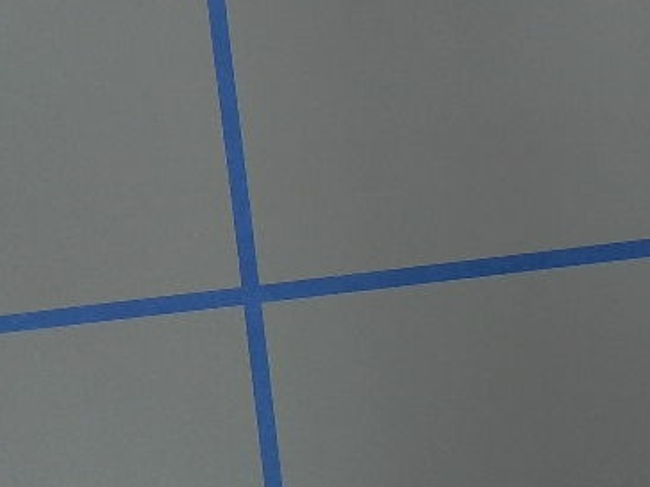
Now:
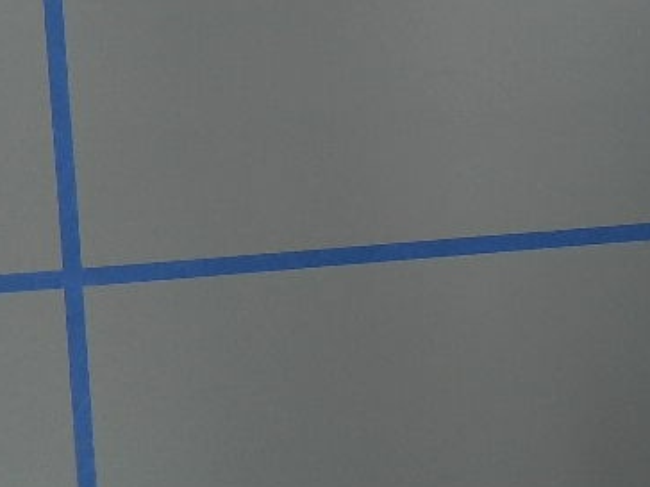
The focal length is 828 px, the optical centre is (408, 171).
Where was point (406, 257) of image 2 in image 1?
[580, 262]
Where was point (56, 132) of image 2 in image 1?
[228, 153]
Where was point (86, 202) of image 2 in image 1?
[261, 220]
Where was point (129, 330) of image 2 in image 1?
[308, 345]
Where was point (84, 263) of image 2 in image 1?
[262, 279]
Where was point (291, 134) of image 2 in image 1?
[458, 143]
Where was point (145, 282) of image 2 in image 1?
[321, 297]
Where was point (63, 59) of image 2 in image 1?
[232, 81]
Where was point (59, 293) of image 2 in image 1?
[239, 310]
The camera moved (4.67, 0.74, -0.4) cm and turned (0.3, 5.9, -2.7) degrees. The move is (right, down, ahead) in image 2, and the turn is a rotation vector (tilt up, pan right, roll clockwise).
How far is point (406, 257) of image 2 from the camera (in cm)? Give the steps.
In image 1: (580, 262)
Lens distortion: small
Without the rotation = (580, 262) rotated by (-0.3, -5.9, 2.7) degrees = (488, 271)
Shift in x = 488 - 406 = 82 px
Pixels from centre = 488 - 408 = 80 px
Depth = (focal length * move right - pixels from centre * move ahead) / shift = (828 * 4.67 - 80 * (-0.4)) / 82 = (3866.76 - (-32)) / 82 = 3898.76 / 82 = 47.5 cm
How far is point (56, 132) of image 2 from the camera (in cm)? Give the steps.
In image 1: (228, 153)
Lens distortion: small
Without the rotation = (228, 153) rotated by (-0.3, -5.9, 2.7) degrees = (137, 146)
Shift in x = 137 - 56 = 81 px
Pixels from centre = 137 - 408 = -271 px
Depth = (focal length * move right - pixels from centre * move ahead) / shift = (828 * 4.67 - (-271) * (-0.4)) / 81 = (3866.76 - 108.4) / 81 = 3758.36 / 81 = 46.4 cm
